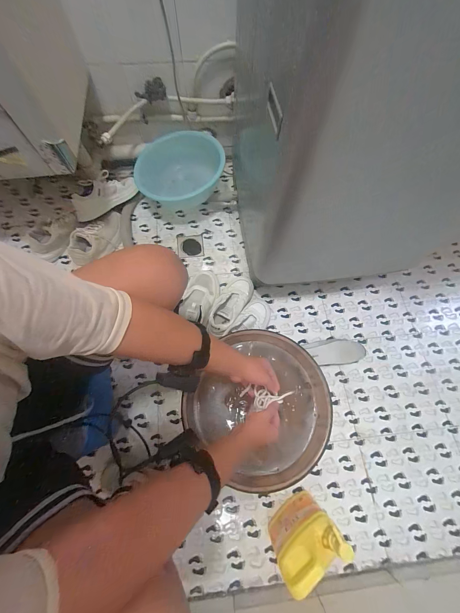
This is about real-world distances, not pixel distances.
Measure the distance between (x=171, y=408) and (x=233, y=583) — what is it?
45.9 cm

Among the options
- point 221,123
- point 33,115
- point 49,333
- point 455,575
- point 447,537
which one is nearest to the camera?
point 49,333

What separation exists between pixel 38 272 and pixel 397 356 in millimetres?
980

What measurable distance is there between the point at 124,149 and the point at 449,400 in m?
1.468

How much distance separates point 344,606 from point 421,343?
2.451 feet

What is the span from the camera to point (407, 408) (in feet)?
2.513

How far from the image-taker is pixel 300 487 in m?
0.693

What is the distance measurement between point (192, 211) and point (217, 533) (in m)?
1.088

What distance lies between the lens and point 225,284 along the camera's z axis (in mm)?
908

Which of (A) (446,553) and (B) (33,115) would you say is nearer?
(B) (33,115)

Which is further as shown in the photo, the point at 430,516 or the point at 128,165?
the point at 128,165

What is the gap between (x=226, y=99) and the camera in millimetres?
863

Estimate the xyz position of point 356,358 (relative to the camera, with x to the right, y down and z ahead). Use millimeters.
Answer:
(418, 172, 797)

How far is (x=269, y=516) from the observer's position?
0.670 meters

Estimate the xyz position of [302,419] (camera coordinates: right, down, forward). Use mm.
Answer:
(169, 263, 564)

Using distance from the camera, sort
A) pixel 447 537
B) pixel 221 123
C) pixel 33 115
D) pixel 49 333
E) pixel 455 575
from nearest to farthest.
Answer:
1. pixel 49 333
2. pixel 33 115
3. pixel 455 575
4. pixel 447 537
5. pixel 221 123

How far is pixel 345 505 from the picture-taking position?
0.679 m

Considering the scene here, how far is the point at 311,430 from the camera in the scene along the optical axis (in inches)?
21.54

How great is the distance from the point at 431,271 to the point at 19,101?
130.8 centimetres

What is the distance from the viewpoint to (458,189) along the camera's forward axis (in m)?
0.519

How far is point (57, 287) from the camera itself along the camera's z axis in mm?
251

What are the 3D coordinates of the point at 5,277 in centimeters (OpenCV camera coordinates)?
(-20.1, -2.6, 21.7)

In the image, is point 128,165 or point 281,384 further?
point 128,165
